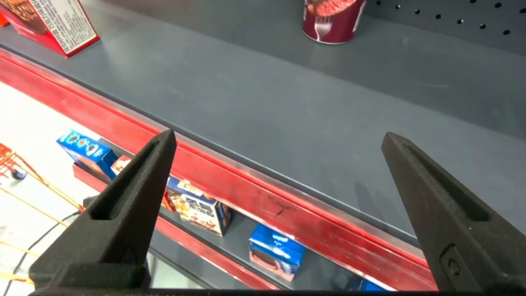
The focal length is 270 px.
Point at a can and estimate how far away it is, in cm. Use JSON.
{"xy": [334, 19], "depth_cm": 32.4}
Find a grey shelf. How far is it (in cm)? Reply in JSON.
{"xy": [271, 107], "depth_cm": 28.8}
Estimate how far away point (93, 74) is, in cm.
31.2
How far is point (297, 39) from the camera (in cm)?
36.0
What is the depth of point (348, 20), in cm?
32.6
